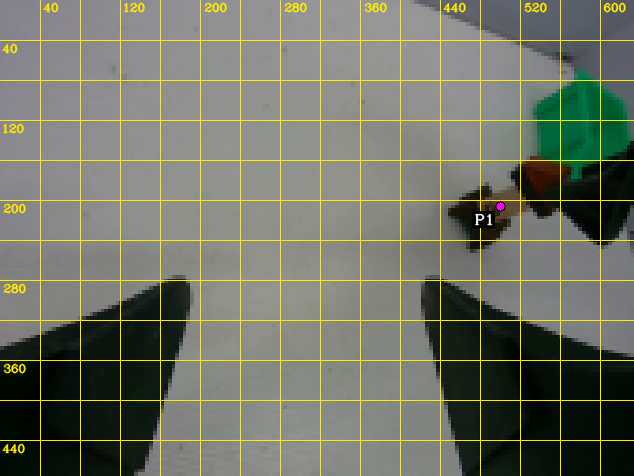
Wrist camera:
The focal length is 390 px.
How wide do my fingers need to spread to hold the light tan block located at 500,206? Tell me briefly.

It measures about 0.03 m.

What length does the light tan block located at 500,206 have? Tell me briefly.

close to 0.05 m

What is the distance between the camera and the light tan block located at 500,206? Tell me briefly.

0.45 m or so.

